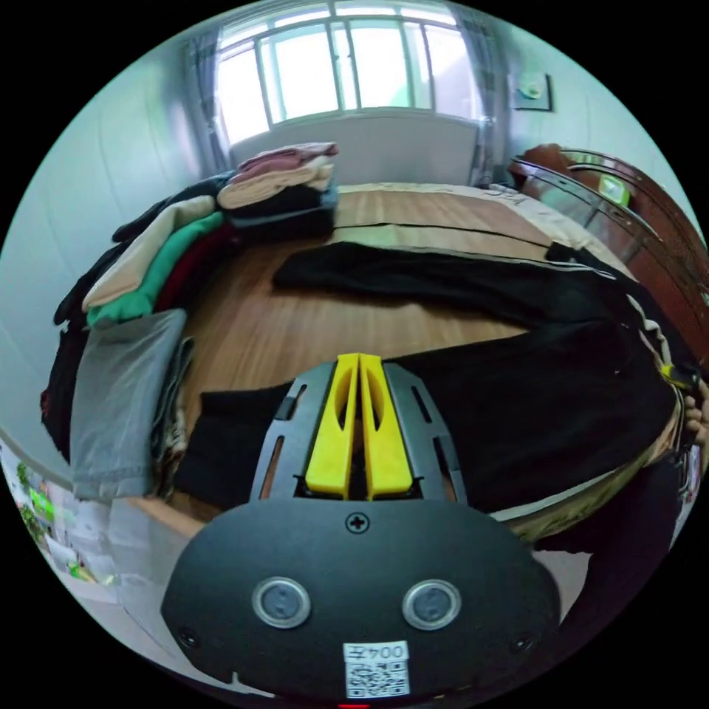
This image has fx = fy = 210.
Depth estimate for the surface at (326,348), please. Measure in cm. A rough figure will do. 31 cm
Compared with the surface at (495,404), is the surface at (172,342) closer to the camera? (Y/N) N
Identify the one closer to the camera: the surface at (471,486) or the surface at (261,225). The surface at (471,486)
What's the z-distance of the surface at (448,263) from the camera (cm)? A rough figure will do. 40 cm
What depth would a depth sensor at the camera report for the surface at (272,301) (cm)? A rough figure will do. 39 cm
Tell me how far it is between the surface at (326,348) and the surface at (272,301). Measure in cm. A rough figure will do. 18 cm
